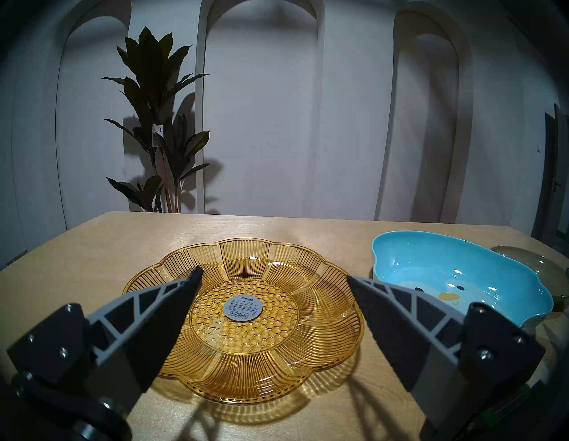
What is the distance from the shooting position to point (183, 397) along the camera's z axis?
0.125 m

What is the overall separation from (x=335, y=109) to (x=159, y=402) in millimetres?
1551

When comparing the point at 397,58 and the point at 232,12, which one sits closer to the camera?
the point at 232,12

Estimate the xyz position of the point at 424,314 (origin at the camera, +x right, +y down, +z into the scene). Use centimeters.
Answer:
(5.2, 3.4, 6.9)

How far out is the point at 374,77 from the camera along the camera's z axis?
4.280 ft

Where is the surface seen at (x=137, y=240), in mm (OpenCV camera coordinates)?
(-248, 38, 357)

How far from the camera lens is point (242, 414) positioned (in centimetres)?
12.0

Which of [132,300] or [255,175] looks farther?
[255,175]

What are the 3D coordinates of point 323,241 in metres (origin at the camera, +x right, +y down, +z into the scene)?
(0.082, 0.042, 0.400)

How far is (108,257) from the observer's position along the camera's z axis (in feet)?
0.959

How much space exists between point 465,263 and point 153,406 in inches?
15.81

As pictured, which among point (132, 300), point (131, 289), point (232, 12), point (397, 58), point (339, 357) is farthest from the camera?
point (397, 58)

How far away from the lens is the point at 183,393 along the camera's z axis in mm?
128

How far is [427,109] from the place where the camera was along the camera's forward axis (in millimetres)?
1574

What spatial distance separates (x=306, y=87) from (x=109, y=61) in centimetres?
149.0

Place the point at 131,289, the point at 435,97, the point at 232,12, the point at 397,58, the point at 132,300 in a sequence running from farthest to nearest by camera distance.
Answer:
the point at 435,97
the point at 397,58
the point at 232,12
the point at 131,289
the point at 132,300

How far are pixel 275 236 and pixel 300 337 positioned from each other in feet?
0.790

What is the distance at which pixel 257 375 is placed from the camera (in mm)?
142

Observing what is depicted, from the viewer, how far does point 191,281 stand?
100mm

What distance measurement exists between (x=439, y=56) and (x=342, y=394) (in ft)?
7.772

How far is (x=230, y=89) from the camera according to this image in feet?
4.704

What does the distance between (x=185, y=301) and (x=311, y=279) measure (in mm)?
182

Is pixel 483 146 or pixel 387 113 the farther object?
pixel 483 146
